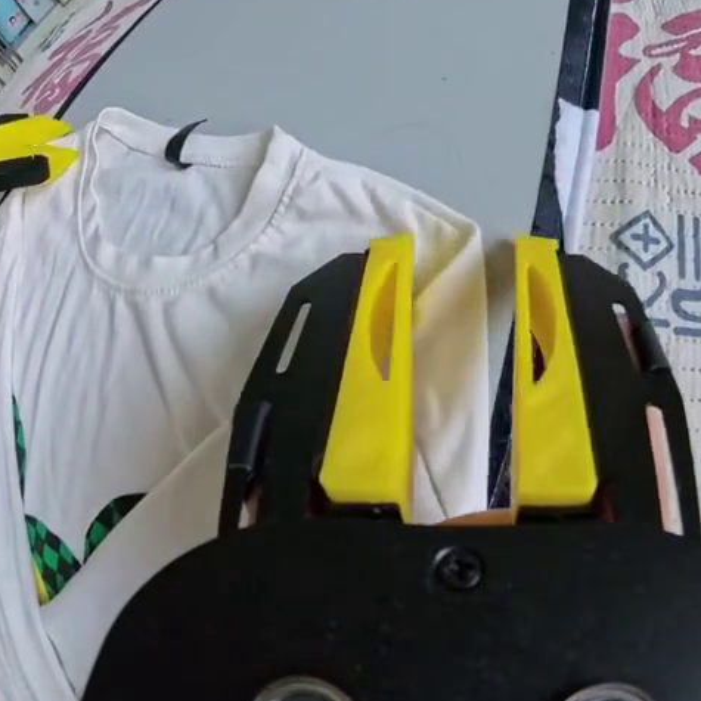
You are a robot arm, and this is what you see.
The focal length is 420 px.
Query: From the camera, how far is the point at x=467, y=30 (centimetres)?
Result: about 42.0 cm
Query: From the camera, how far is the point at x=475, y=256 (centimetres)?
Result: about 33.7 cm
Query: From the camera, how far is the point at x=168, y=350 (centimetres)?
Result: about 42.9 cm
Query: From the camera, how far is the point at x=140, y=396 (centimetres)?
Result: about 42.8 cm
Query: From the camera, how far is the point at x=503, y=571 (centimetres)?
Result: about 10.5 cm
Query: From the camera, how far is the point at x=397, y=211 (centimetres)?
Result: about 37.9 cm
